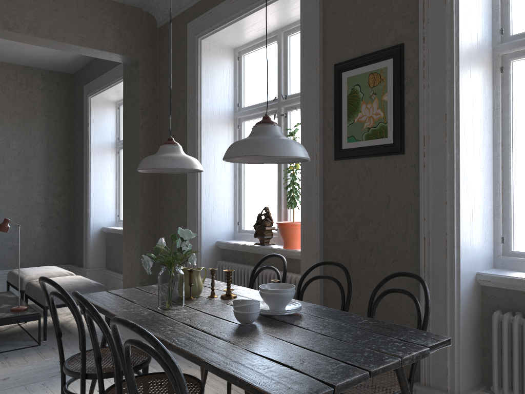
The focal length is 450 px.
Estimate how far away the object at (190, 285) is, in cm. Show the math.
Opposite edges: (190, 268), (190, 299)
Real size ≈ 17.7 cm
Size in the image = 299 - 268 = 31 px
Depth = focal length * real size / size in the image = 450 * 17.7 / 31 = 256.9 cm
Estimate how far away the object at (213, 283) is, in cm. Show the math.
Opposite edges: (214, 268), (212, 298)
Real size ≈ 17.4 cm
Size in the image = sqrt((214 - 212)^2 + (298 - 268)^2) = 30 px
Depth = focal length * real size / size in the image = 450 * 17.4 / 30 = 261.0 cm
